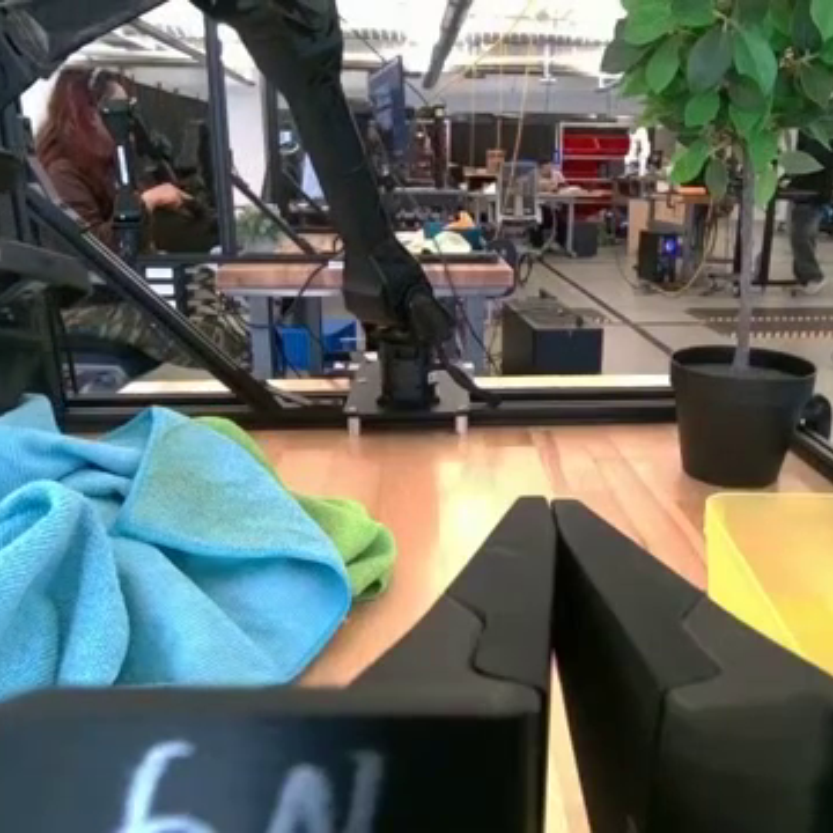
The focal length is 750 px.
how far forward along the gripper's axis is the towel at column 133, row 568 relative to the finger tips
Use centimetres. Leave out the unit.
20.5
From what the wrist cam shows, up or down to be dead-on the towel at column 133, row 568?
down
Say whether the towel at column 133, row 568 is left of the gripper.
yes
